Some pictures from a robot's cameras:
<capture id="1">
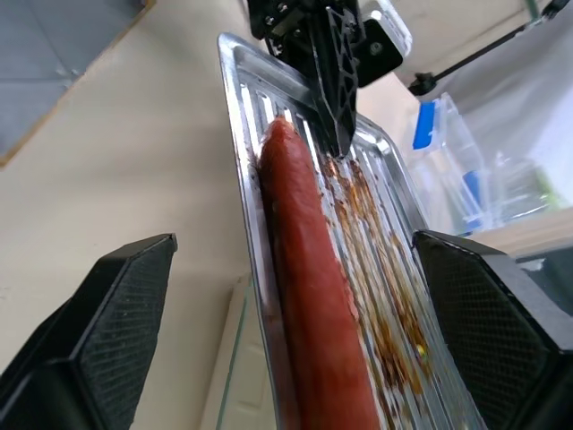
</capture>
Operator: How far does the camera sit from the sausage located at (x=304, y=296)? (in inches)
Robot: 3.7
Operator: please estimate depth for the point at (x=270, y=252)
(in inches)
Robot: 4.3
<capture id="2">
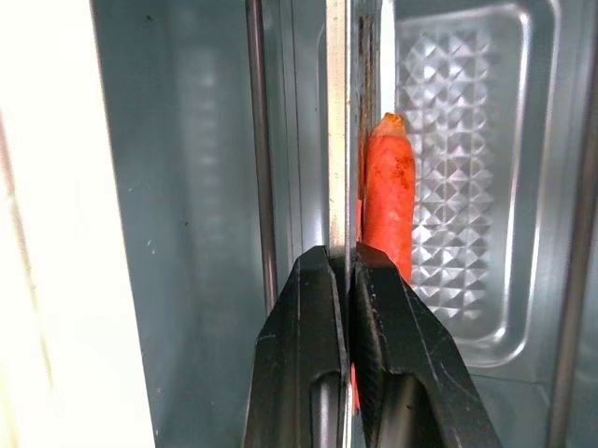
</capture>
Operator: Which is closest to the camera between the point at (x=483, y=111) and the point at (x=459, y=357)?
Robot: point at (x=459, y=357)
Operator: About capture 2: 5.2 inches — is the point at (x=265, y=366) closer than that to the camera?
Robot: yes
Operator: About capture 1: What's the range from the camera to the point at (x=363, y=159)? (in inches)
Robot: 8.5
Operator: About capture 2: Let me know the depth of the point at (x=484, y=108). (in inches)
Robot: 9.3
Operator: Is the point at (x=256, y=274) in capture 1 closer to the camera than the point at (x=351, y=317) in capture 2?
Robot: no
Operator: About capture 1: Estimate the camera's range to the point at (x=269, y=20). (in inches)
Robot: 7.5
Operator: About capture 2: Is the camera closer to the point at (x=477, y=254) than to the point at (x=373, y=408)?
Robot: no
